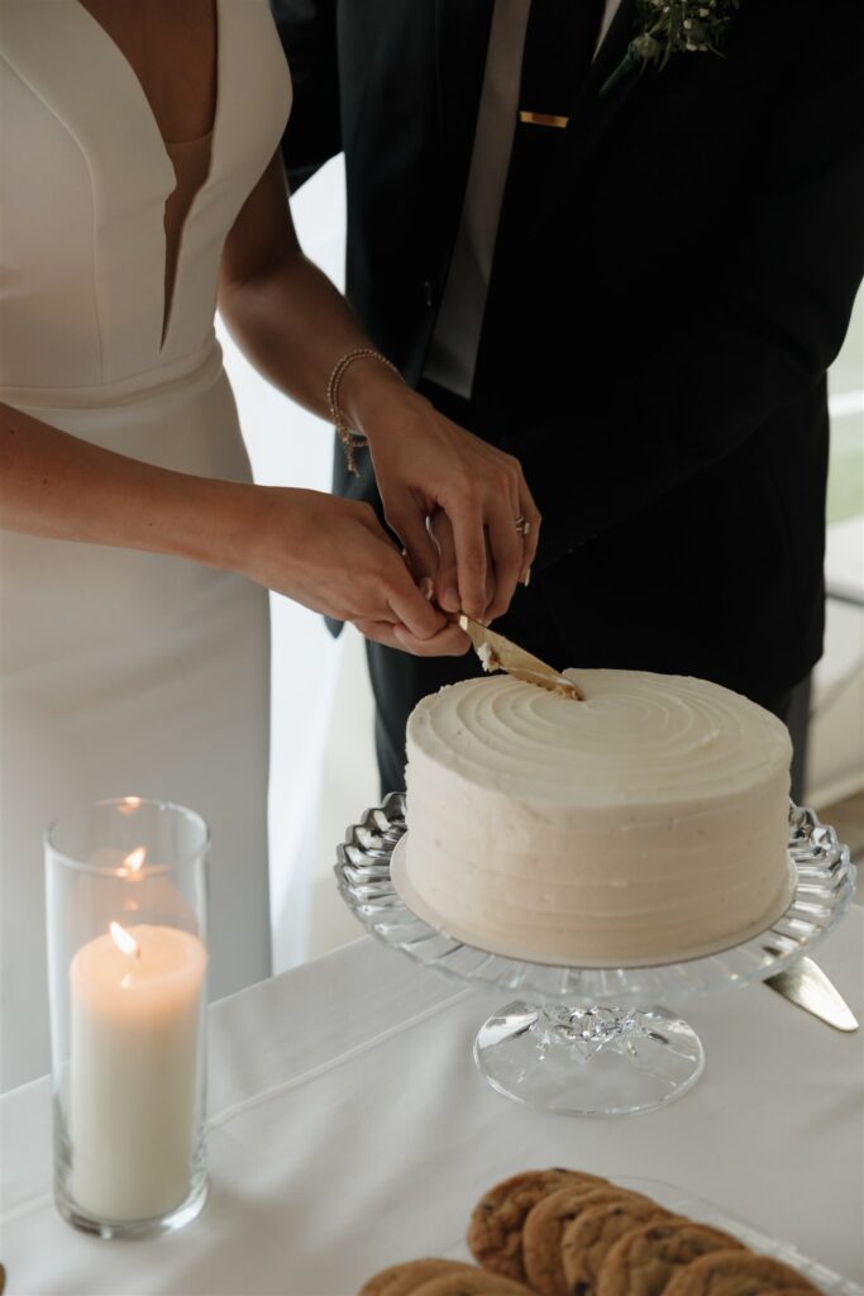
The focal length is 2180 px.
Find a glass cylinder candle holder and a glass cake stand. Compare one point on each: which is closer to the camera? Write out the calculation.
Glass cylinder candle holder: at (127, 1015), depth ≈ 105.1 cm
Glass cake stand: at (592, 1006), depth ≈ 125.4 cm
Depths: 105.1 < 125.4
Closer: glass cylinder candle holder
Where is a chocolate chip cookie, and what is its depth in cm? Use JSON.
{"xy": [511, 1216], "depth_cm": 102.5}
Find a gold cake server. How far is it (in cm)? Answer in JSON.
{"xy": [515, 660], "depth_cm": 135.5}
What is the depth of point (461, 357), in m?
1.906
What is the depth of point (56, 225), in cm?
149.2
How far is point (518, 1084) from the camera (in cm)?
121.3
